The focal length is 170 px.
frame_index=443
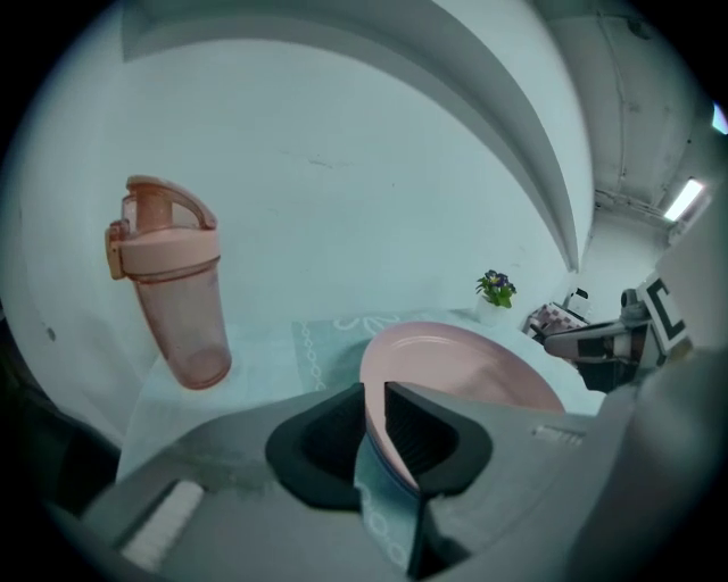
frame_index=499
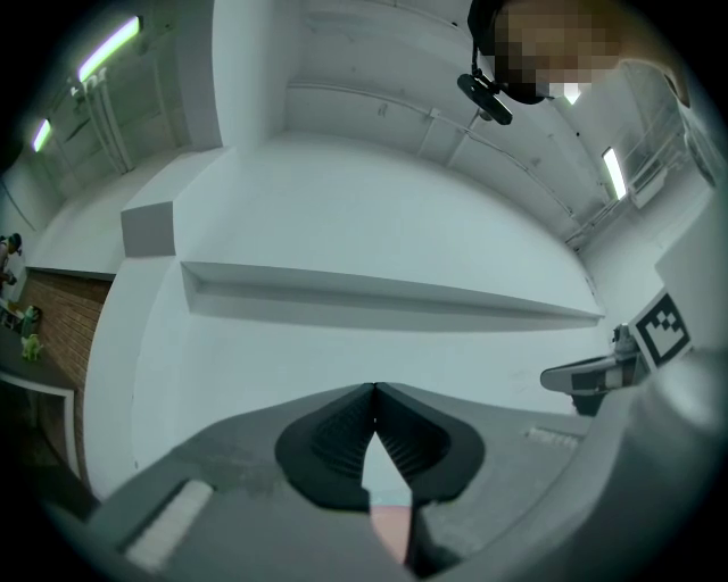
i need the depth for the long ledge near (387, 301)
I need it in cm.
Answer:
76.0 cm
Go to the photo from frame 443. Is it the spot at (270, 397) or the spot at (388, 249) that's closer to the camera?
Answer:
the spot at (270, 397)
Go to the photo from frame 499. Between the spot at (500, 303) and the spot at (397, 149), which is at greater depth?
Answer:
the spot at (397, 149)
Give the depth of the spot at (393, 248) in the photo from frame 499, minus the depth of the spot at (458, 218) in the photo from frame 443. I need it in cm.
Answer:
20.5 cm
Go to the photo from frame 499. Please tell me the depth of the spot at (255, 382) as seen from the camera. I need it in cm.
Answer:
48.6 cm
